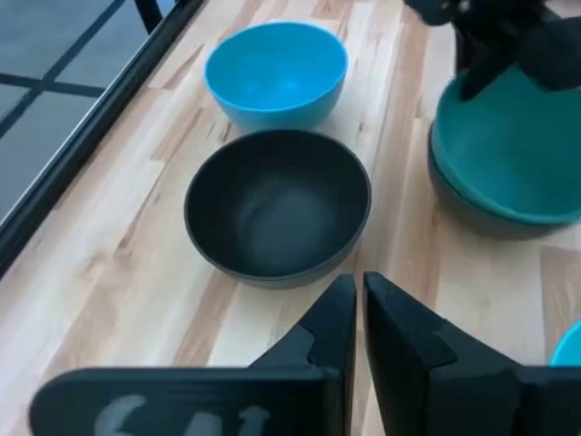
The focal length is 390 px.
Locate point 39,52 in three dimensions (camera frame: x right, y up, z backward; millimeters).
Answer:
(-1306, 863, -2141)

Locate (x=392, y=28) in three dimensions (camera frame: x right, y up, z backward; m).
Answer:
(0.147, 0.271, -0.552)

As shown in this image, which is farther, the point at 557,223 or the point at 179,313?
the point at 179,313

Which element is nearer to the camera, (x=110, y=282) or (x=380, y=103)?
(x=110, y=282)

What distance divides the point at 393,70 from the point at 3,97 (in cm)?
211.0

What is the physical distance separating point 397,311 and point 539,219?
24.3cm

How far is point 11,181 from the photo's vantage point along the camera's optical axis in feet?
5.360

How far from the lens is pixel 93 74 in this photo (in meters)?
1.983

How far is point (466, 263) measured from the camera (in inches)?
13.53

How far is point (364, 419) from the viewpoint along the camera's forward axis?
28.6 cm

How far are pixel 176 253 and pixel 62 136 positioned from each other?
1659 mm

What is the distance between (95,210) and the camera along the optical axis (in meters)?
0.426

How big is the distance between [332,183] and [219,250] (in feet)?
0.383

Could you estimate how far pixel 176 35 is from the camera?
59.3 centimetres

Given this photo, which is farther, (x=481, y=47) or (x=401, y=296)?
(x=481, y=47)

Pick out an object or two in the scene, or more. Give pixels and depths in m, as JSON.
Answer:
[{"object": "lone black bowl", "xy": [277, 207], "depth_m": 0.381}]

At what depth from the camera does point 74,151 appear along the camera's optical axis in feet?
1.504

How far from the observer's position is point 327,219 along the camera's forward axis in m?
0.365
